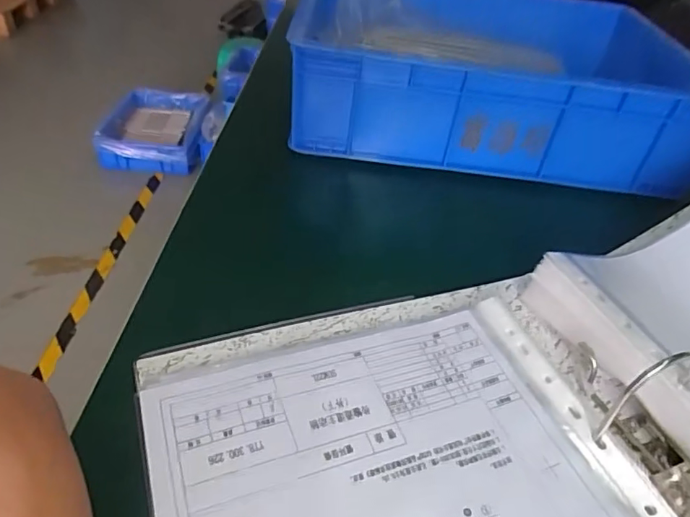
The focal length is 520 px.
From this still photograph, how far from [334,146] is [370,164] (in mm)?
38

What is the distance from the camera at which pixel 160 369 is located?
0.30 m

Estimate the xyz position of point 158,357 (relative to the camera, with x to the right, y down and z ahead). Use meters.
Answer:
(-0.109, 0.058, 0.308)

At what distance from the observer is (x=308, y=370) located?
307 millimetres

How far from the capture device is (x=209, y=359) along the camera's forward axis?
0.31 m

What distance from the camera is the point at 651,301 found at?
358 mm

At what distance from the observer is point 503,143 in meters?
0.48

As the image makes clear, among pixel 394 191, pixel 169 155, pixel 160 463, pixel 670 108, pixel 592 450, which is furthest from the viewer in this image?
pixel 169 155

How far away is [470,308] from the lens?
359mm

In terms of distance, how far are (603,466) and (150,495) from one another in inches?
9.07

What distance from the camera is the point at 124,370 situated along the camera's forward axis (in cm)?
29.9

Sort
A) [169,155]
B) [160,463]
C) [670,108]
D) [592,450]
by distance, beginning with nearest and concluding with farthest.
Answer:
[160,463] < [592,450] < [670,108] < [169,155]

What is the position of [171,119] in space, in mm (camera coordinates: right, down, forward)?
(-591, -476, 1786)

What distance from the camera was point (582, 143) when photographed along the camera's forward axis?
0.47 meters

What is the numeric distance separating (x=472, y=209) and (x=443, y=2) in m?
0.27

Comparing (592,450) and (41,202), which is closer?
(592,450)

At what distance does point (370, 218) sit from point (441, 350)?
26.6 centimetres

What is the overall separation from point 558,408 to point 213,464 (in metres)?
0.20

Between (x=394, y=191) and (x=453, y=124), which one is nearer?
(x=453, y=124)

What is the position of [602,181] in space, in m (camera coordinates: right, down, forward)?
(0.247, -0.074, 0.495)

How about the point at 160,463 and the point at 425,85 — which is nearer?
the point at 160,463

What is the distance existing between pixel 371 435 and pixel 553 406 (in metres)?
0.11

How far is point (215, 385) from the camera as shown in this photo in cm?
29.5
